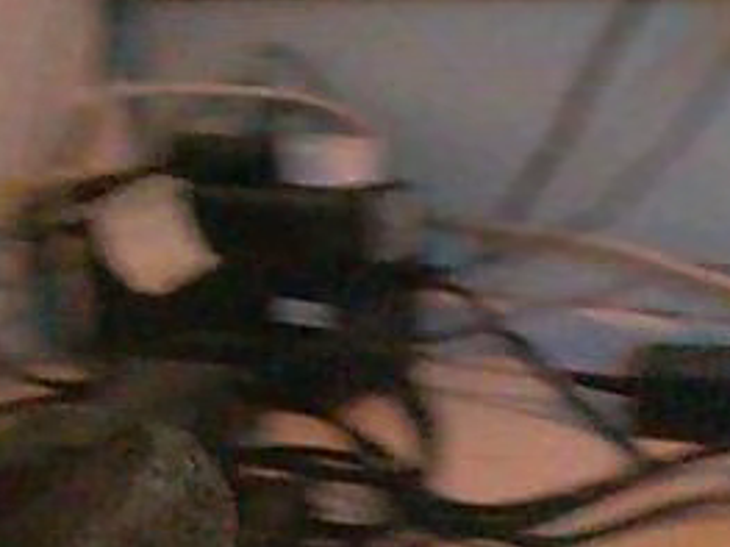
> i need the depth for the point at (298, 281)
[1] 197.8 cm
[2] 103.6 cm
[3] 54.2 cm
3
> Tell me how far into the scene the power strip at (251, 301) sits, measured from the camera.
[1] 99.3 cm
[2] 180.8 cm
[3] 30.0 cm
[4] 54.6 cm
4
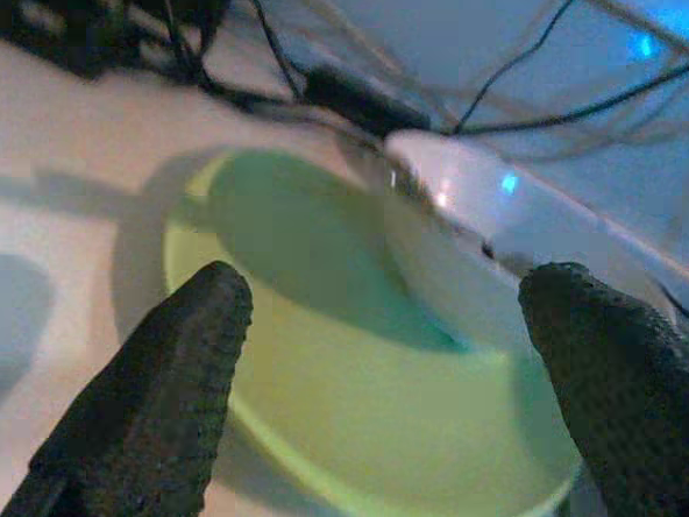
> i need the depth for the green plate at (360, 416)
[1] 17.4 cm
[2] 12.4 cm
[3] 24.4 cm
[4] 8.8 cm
1
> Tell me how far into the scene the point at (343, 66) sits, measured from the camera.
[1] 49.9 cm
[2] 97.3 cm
1
